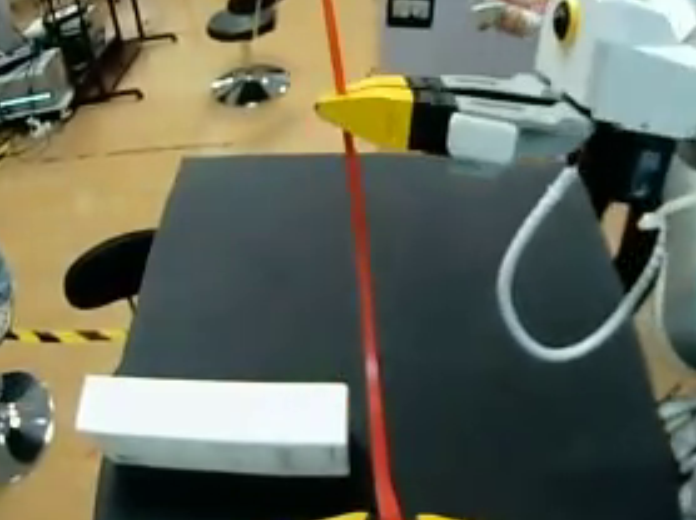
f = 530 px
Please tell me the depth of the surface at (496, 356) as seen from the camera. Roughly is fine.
roughly 64 cm

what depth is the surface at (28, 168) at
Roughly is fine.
roughly 217 cm

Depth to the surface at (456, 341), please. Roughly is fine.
roughly 65 cm

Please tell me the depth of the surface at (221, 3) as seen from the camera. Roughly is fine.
roughly 315 cm

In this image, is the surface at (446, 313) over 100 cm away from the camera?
no

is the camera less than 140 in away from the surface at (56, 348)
yes

